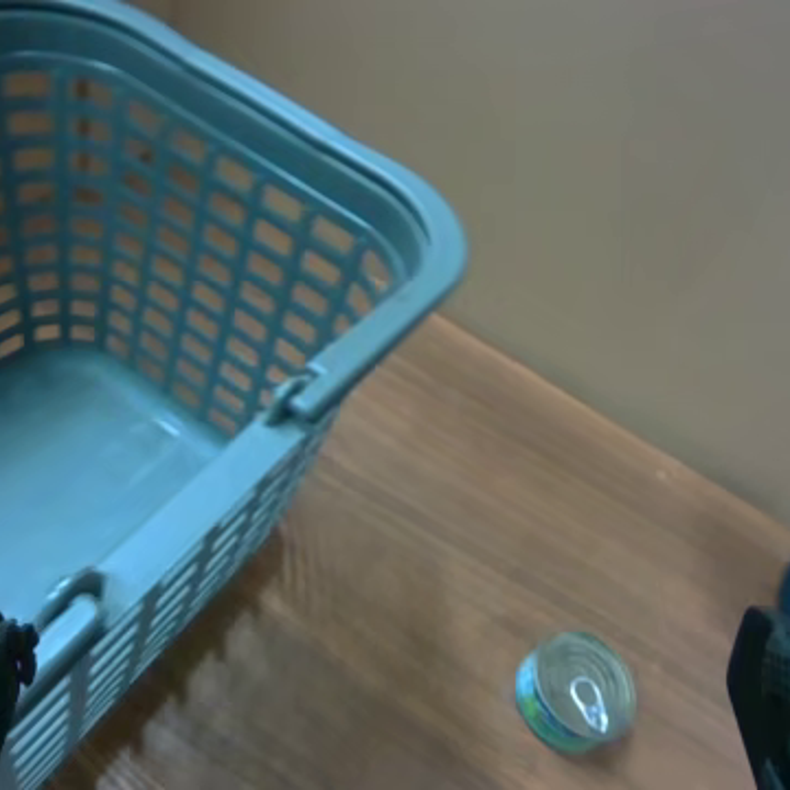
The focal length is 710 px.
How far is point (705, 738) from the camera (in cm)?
51.7
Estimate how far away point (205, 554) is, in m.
0.312
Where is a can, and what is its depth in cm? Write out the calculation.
Pixel: (578, 698)
Edge pixels: (523, 718), (627, 666)
Span in the image = sqrt((627 - 523)^2 + (718 - 666)^2) = 116 px
Actual span: about 8.3 cm
Depth = focal length * actual span / span in the image = 710 * 8.3 / 116 = 50.8 cm
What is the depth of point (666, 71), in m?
0.539
